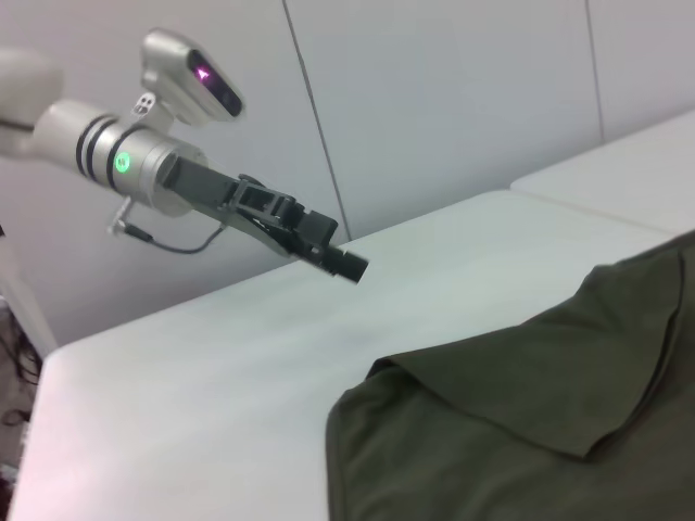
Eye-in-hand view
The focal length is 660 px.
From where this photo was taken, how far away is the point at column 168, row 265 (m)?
around 0.815 meters
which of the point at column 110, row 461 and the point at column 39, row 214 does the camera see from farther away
the point at column 39, row 214
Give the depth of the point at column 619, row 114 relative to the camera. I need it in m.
around 0.934 meters
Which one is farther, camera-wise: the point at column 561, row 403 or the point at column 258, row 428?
the point at column 258, row 428
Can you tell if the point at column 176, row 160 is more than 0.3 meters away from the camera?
yep
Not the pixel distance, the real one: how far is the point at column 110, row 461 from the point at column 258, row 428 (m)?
around 0.115 meters
